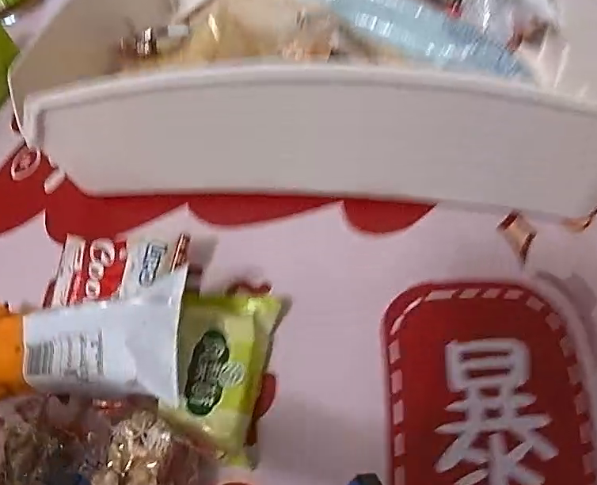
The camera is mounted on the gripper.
The photo places the spot at pixel <255, 162> at a depth of 23.2 centimetres.
The straight-line distance between the spot at pixel <165, 131> and the spot at pixel <320, 10> is 10.0 centimetres.
The photo places the spot at pixel <167, 437> at a depth of 15.9 centimetres.
The real-world distance between the spot at pixel <494, 32> and the spot at pixel <255, 162> is approximately 19.3 centimetres.
As for the spot at pixel <494, 32> and the spot at pixel <320, 10>, the farther away is the spot at pixel <494, 32>.
The photo places the spot at pixel <362, 403> at a depth of 19.1 centimetres.
The spot at pixel <165, 131> is at a depth of 21.4 centimetres.
The spot at pixel <291, 321> appears at a camera distance of 21.5 centimetres.
